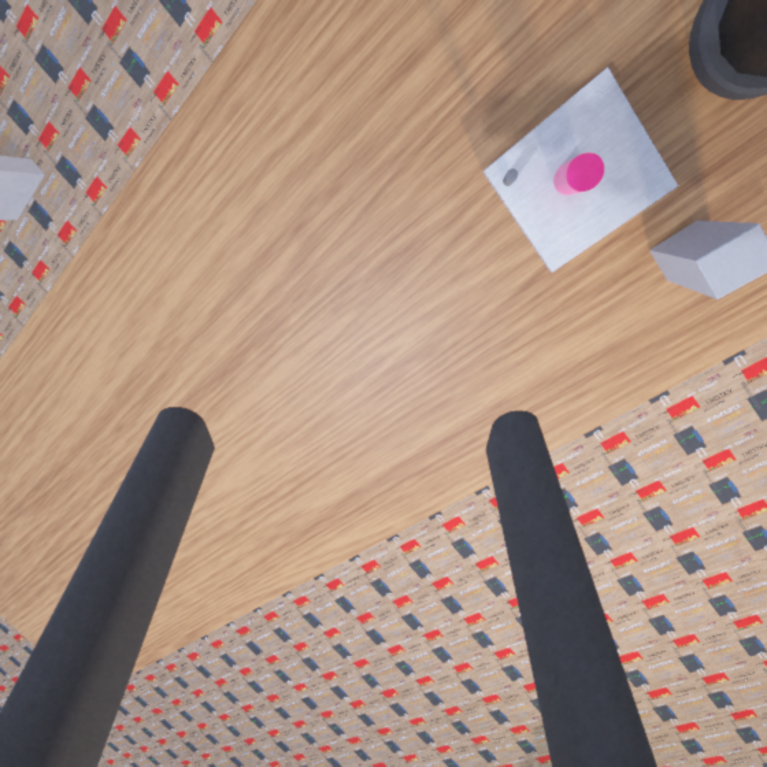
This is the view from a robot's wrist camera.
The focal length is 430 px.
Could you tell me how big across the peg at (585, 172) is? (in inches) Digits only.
0.9
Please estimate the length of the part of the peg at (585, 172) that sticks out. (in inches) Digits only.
2.4
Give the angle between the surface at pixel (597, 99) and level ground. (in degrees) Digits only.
0
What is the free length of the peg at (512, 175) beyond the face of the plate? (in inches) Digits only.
2.2
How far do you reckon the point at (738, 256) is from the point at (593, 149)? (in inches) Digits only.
5.2
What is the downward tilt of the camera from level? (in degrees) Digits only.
65
